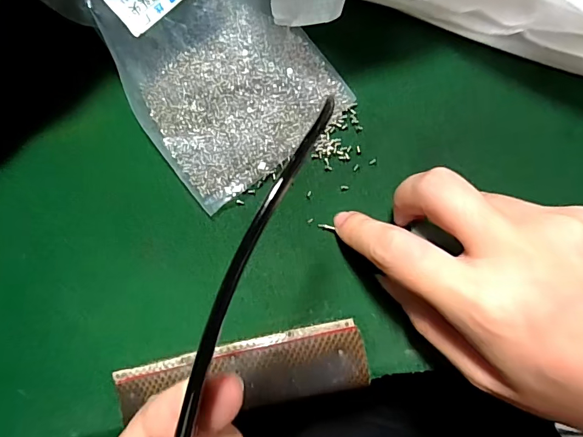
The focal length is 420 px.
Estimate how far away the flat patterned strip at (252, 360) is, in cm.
19.9
